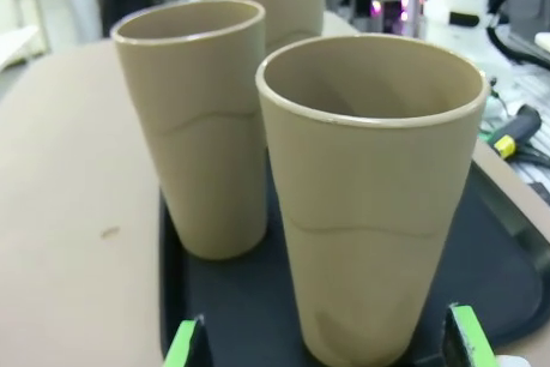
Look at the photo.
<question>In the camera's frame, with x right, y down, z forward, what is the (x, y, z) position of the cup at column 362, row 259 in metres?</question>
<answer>(0.026, 0.030, 0.160)</answer>
